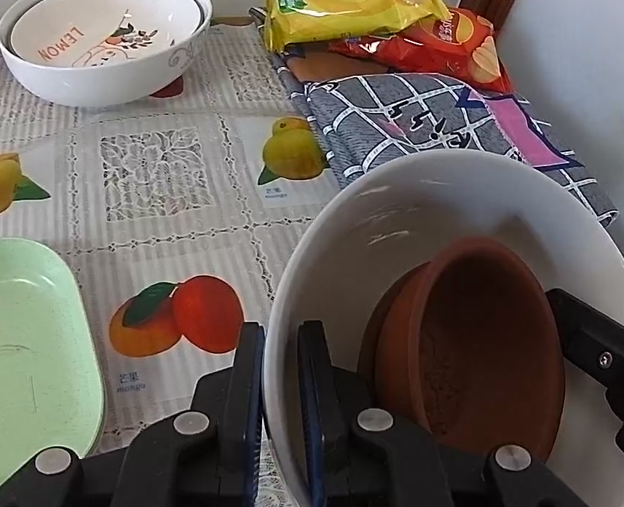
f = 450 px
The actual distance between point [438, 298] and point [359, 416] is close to 60 mm.
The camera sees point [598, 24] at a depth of 436 mm.
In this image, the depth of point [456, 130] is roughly 376 mm.
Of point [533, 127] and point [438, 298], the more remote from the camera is point [533, 127].
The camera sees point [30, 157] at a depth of 290 mm.
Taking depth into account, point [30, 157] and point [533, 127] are 462 mm apart.
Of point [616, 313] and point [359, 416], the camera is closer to point [359, 416].
